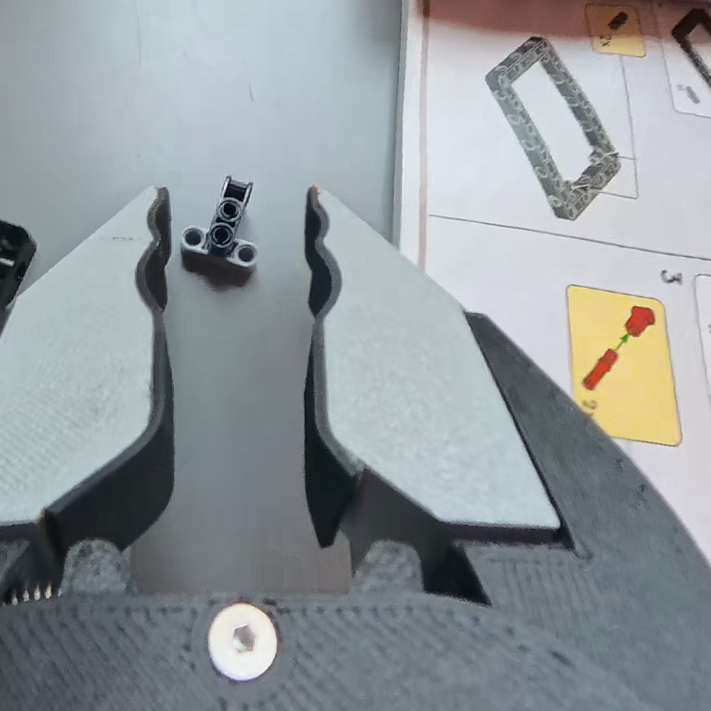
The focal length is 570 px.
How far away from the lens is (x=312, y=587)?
0.157 meters

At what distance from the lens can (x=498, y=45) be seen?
19.8 cm

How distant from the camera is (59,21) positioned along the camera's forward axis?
0.159 metres

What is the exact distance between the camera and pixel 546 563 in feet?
0.231

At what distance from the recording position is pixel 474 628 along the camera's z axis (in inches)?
2.35

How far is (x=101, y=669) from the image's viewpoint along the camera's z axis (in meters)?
0.050
